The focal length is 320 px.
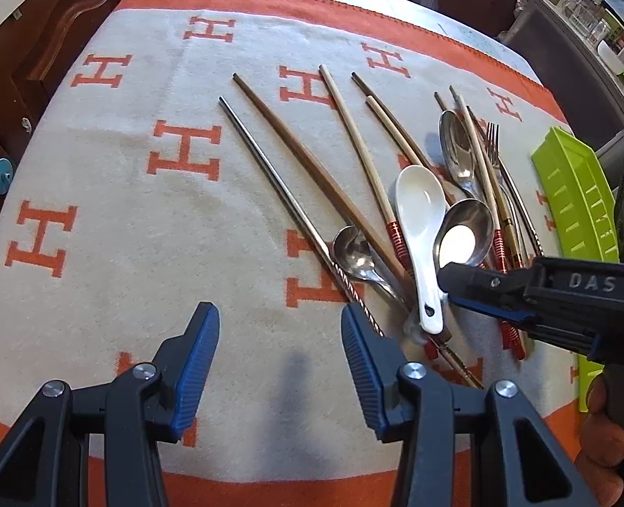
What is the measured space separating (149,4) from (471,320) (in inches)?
16.15

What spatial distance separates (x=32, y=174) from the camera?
14.7cm

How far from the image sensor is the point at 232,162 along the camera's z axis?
0.190 m

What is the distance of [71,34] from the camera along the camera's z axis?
248mm

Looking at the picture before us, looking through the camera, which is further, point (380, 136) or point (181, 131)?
point (380, 136)

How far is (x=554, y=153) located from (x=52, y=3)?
0.570 metres

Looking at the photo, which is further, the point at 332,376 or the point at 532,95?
the point at 532,95

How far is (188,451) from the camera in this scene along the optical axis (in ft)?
0.424

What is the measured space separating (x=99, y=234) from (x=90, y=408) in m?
0.121

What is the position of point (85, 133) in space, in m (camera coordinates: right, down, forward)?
(-0.153, -0.079, 0.167)

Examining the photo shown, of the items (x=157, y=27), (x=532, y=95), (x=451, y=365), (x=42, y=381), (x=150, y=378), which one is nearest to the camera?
(x=150, y=378)

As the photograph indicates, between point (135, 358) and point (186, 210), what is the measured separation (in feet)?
0.284

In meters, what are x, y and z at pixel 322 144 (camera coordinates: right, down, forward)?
(0.008, -0.074, 0.212)

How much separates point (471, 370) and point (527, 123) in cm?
32.5

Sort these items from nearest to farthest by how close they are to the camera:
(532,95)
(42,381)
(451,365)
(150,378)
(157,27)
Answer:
(150,378), (42,381), (451,365), (157,27), (532,95)

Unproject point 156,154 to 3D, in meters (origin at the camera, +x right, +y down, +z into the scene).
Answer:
(-0.097, -0.061, 0.177)

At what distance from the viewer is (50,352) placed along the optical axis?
123 millimetres

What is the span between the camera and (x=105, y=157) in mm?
167

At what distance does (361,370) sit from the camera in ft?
0.288

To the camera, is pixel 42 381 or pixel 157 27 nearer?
pixel 42 381

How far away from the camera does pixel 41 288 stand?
13.1 centimetres

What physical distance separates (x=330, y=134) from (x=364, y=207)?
60mm

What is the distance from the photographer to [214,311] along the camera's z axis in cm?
11.7
